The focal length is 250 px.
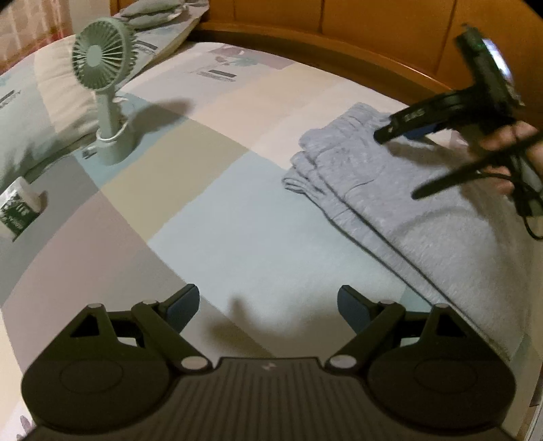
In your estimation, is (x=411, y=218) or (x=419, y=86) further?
(x=419, y=86)

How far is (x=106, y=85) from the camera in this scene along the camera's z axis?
245 millimetres

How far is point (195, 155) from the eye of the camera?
31.8 centimetres

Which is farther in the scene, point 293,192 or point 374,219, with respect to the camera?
point 293,192

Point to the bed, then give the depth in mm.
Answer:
(210, 210), 271 mm

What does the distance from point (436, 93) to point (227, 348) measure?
0.54 metres

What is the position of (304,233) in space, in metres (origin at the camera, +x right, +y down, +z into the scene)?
(0.038, 0.002, 0.256)

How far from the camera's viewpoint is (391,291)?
0.22 m

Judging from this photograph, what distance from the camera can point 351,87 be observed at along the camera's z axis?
16.72 inches

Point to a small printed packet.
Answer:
(19, 210)

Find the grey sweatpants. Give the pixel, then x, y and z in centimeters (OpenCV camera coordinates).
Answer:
(407, 217), at (14.3, -1.4, 23.0)

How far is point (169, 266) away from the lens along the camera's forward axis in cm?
23.7

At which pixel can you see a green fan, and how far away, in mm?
(102, 88), 248 mm

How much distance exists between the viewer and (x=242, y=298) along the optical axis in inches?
8.74

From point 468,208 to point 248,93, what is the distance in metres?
0.39

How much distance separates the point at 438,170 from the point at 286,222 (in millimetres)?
205

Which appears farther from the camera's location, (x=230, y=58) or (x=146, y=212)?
(x=230, y=58)

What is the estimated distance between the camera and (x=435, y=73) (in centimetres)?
34.2

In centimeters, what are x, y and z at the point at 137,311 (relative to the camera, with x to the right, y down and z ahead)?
(-5.3, 3.3, 9.0)

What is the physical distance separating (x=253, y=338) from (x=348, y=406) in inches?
6.74

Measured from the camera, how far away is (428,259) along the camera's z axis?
0.21 metres
